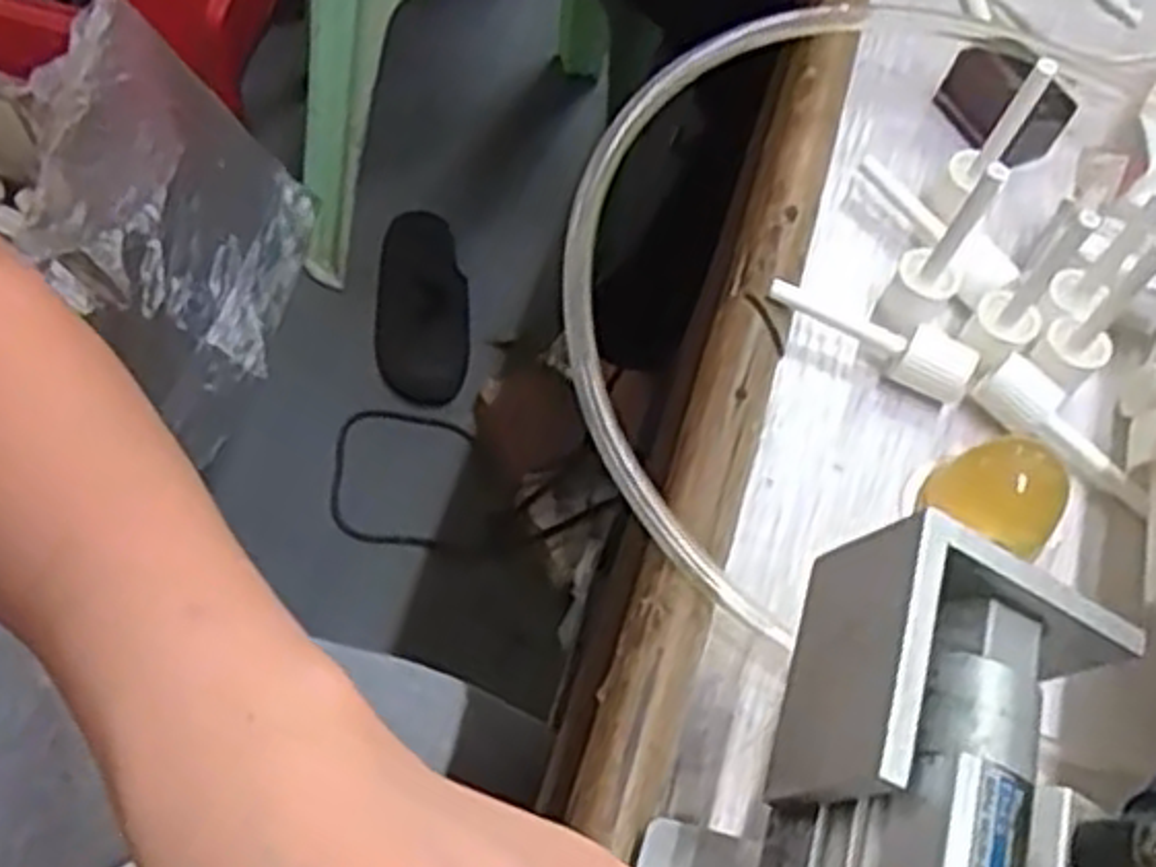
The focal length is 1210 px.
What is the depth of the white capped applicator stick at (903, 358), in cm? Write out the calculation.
Opposite edges: (771, 282), (971, 383)
True size parallel to the image plane ≈ 7.0 cm
Apparent size = sqrt((971 - 771)^2 + (383 - 282)^2) = 224 px
Distance = focal length * true size / apparent size = 1210 * 7.0 / 224 = 37.8 cm
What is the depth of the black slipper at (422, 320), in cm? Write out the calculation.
Opposite edges: (422, 210), (422, 406)
True size parallel to the image plane ≈ 19.8 cm
Apparent size = 406 - 210 = 196 px
Distance = focal length * true size / apparent size = 1210 * 19.8 / 196 = 122.2 cm
